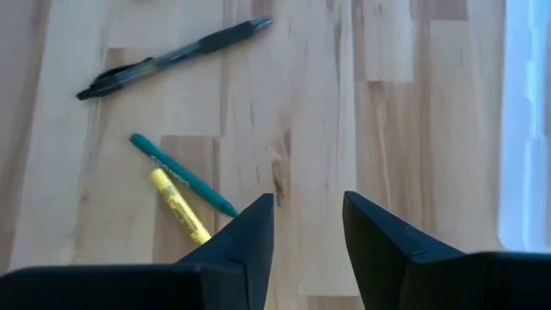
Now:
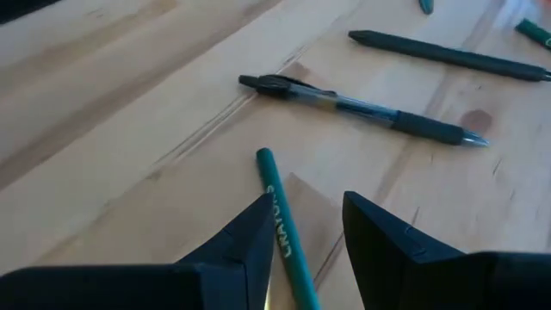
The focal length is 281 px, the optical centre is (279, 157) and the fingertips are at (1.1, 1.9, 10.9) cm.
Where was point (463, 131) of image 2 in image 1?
[251, 23]
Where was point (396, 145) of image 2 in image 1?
[216, 64]
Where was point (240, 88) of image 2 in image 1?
[85, 102]
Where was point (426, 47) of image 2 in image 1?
out of view
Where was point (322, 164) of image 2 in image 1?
[176, 115]
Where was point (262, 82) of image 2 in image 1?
[96, 88]
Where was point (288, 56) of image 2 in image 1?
[99, 48]
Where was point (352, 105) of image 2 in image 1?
[167, 60]
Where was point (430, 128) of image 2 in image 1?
[228, 38]
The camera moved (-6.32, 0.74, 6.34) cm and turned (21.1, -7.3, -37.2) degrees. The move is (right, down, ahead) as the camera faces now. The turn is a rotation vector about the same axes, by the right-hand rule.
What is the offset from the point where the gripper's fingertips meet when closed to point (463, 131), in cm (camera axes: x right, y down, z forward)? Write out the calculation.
In image 1: (251, 23)
Lens distortion: small
Without the rotation = (251, 23) rotated by (-21.1, 7.3, 37.2) degrees = (334, 148)
Parallax in x = 334 − 463 = -129 px
Pixels from centre = 334 − 279 = 55 px
Depth = (focal length × move right − pixels from centre × move ahead) / parallax = (281 × (-6.32) − 55 × 6.34) / (-129) = (-1775.92 − 348.7) / (-129) = -2124.62 / (-129) = 16.5 cm
Right of the camera = (x − centre x) × depth / focal length = (463 − 279) × 16.5 / 281 = 10.8 cm
Down from the camera = (y − centre y) × depth / focal length = (131 − 157) × 16.5 / 281 = -1.5 cm
From the fingertips = (right, down, depth) − fingertips = (10.8, -1.5, 16.5) − (1.1, 1.9, 10.9) = (9.7, -3.4, 5.6) cm
Between the fingers? no
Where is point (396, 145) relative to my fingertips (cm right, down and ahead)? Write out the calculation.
In image 1: (216, 64)
Lens distortion: small
Without the rotation = (216, 64) rotated by (-21.1, 7.3, 37.2) degrees = (286, 158)
Parallax in x = 286 − 396 = -110 px
Pixels from centre = 286 − 279 = 7 px
Depth = (focal length × move right − pixels from centre × move ahead) / parallax = (281 × (-6.32) − 7 × 6.34) / (-110) = (-1775.92 − 44.38) / (-110) = -1820.3 / (-110) = 16.5 cm
Right of the camera = (x − centre x) × depth / focal length = (396 − 279) × 16.5 / 281 = 6.9 cm
Down from the camera = (y − centre y) × depth / focal length = (145 − 157) × 16.5 / 281 = -0.7 cm
From the fingertips = (right, down, depth) − fingertips = (6.9, -0.7, 16.5) − (1.1, 1.9, 10.9) = (5.8, -2.6, 5.6) cm
Between the fingers? no
